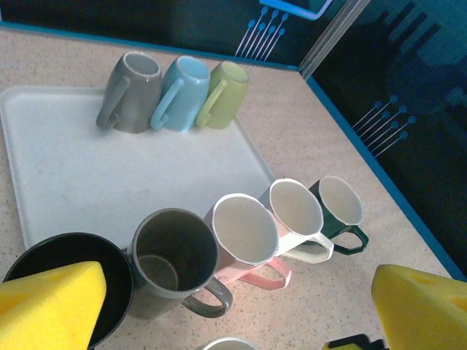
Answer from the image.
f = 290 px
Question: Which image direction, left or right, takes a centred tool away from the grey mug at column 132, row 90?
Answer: right

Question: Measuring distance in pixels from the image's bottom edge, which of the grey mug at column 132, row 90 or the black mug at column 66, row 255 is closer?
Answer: the black mug

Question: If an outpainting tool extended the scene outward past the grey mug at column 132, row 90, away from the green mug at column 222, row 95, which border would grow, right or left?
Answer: left

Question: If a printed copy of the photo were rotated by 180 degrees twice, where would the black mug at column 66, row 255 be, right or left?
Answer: left

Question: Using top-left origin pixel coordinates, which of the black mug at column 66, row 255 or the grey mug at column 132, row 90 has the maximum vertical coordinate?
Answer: the black mug

